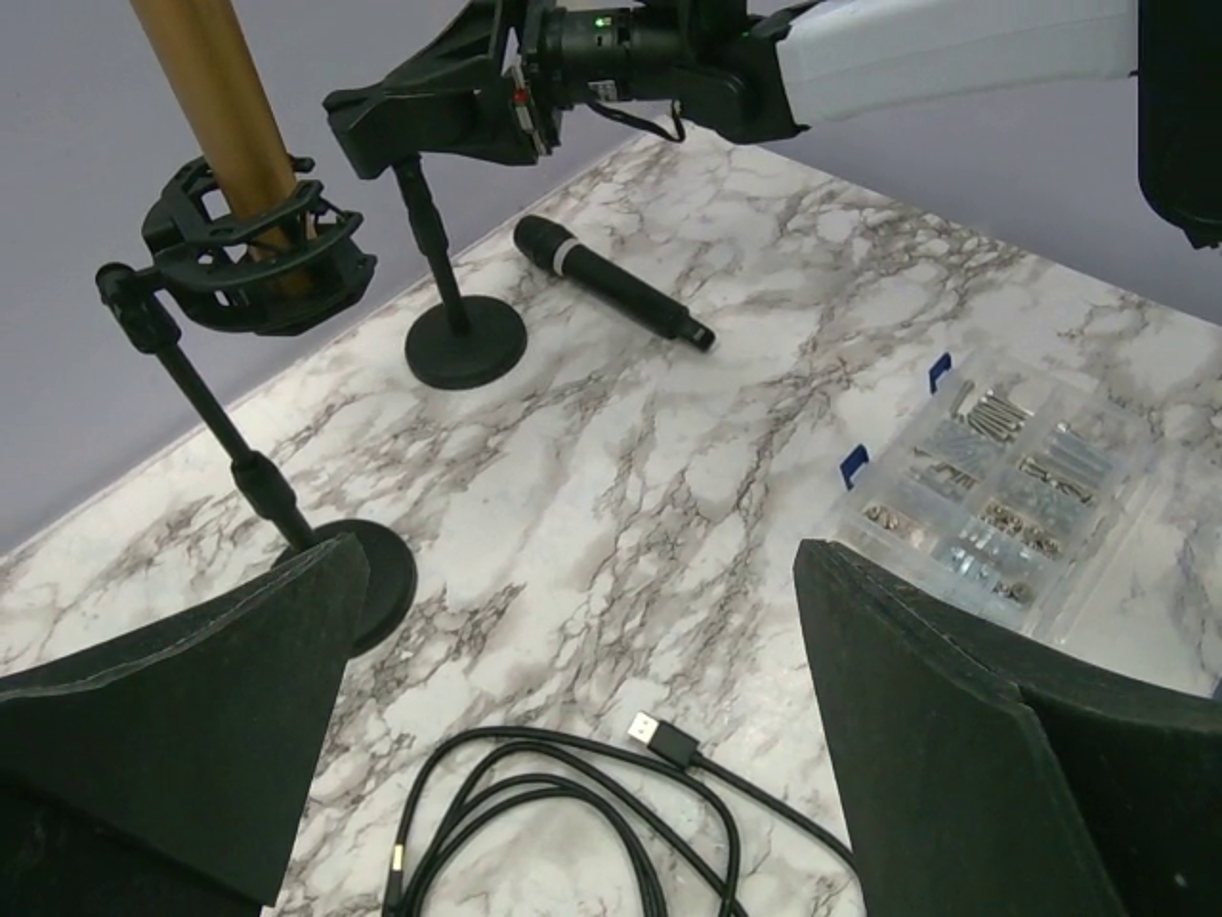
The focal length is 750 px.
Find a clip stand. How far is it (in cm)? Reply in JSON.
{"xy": [128, 291], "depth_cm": 31.7}
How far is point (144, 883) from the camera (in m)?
0.08
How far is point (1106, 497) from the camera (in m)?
0.53
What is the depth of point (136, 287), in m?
0.32
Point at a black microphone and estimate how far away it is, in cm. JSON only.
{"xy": [545, 239], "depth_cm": 71.3}
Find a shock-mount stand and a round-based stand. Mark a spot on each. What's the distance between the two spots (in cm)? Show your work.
Shock-mount stand: at (226, 295), depth ≈ 32.1 cm
Round-based stand: at (447, 362), depth ≈ 65.1 cm
Gap in the image plane ≈ 2.8 cm
Depth gap = 65.1 − 32.1 = 33.0 cm
Total distance = √(gap in the image plane² + depth gap²) = √(2.8² + 33.0²) = 33.1 cm
